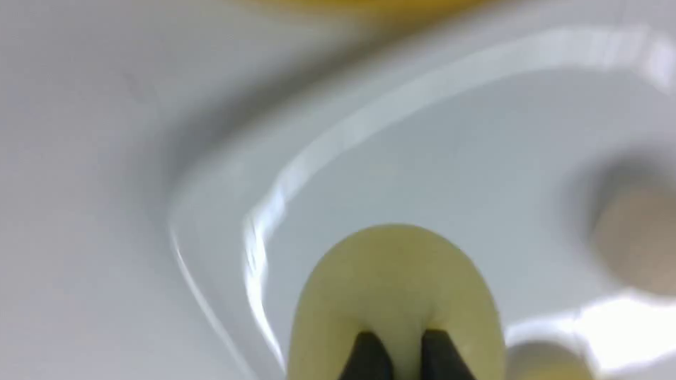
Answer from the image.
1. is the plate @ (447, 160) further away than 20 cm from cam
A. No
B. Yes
B. Yes
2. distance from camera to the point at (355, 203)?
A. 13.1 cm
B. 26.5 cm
B. 26.5 cm
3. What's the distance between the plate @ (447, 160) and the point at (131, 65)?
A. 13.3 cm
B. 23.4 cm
A. 13.3 cm
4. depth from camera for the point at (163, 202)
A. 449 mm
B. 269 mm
B. 269 mm
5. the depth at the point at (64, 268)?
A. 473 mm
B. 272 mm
B. 272 mm
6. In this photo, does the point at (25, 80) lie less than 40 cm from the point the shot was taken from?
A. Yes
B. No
A. Yes
